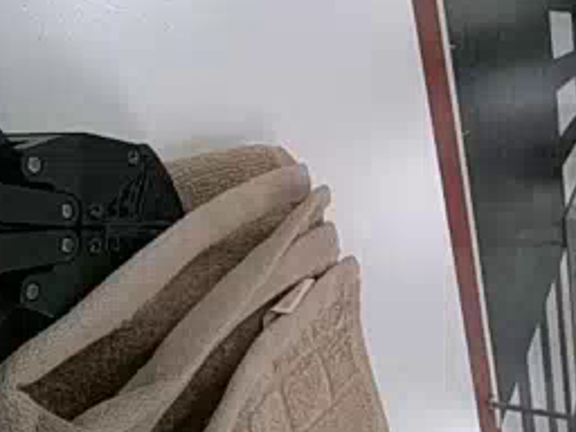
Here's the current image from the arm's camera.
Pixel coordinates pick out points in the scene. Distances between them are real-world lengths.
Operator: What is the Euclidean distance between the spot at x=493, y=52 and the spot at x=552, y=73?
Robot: Around 244.7 centimeters, point to point.
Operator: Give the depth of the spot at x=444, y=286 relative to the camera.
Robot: 46.5 centimeters or so.
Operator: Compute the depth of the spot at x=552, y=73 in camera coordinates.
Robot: Its depth is about 544.7 centimeters.
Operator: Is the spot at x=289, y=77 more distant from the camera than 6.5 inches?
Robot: Yep
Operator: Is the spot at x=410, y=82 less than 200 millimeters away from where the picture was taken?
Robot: Nope
